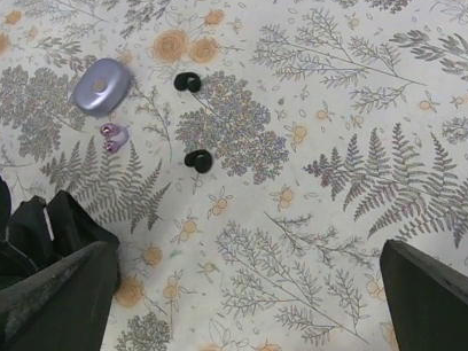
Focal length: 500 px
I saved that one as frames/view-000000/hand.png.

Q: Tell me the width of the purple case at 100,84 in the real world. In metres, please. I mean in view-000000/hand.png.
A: approximately 0.048 m
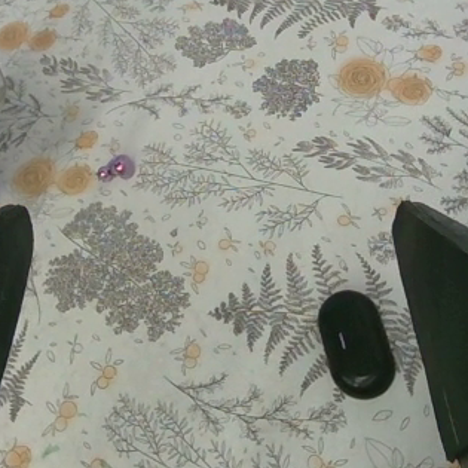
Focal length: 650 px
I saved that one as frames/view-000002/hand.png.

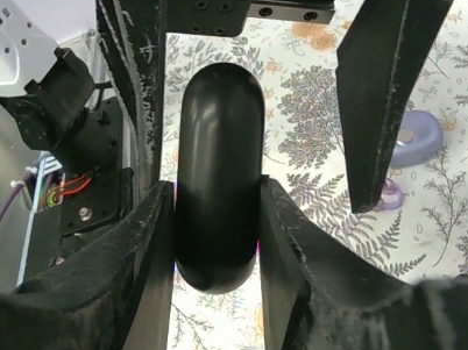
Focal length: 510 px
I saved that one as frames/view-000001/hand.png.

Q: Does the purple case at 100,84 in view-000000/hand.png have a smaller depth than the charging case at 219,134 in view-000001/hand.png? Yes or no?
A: no
